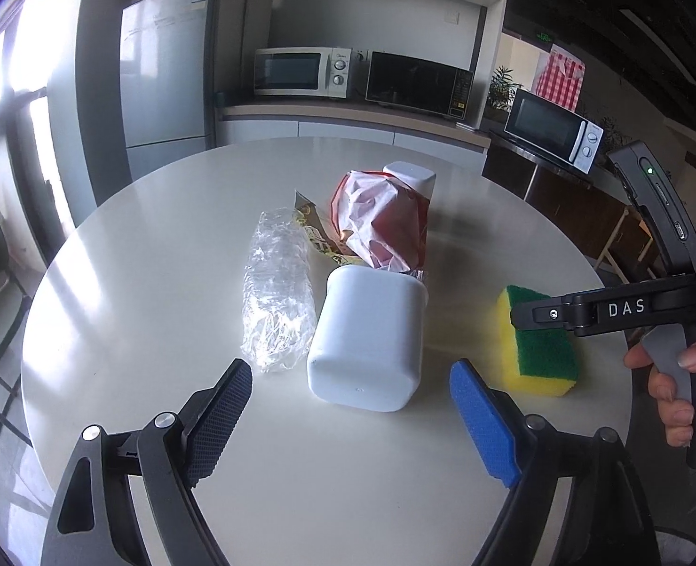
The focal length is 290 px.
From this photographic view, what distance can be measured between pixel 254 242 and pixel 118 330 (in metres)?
0.136

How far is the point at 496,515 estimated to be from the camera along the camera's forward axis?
0.105 metres

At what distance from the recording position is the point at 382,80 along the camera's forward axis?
0.993 meters

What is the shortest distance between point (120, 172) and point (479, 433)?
168.2 cm

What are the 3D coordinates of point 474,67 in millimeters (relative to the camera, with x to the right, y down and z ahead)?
(670, -1155, 1108)

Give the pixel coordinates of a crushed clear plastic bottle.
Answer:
[278, 298]

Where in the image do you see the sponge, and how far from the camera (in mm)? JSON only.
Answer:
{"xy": [539, 349], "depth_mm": 168}

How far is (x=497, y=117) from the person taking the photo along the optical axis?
4.303 ft

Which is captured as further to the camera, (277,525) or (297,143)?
(297,143)

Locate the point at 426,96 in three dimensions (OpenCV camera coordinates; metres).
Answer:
(0.330, -0.791, 1.004)

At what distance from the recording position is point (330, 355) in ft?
0.412

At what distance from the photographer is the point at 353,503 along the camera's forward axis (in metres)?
0.115

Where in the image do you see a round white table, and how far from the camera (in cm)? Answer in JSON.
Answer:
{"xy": [158, 269], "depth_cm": 23.2}

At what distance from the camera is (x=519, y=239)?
0.345 m

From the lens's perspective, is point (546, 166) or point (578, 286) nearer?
point (578, 286)

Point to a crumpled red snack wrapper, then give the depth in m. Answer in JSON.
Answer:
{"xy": [384, 222], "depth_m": 0.203}

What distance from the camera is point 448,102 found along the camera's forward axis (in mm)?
1000

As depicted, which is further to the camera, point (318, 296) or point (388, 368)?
point (318, 296)

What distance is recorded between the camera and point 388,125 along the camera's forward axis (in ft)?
3.298

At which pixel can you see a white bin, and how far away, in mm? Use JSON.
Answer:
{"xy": [367, 340], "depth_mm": 127}

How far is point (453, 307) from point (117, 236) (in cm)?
38.0

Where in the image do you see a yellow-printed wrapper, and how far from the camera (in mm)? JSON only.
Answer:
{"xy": [316, 236], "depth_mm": 257}

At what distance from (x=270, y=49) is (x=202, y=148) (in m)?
0.546
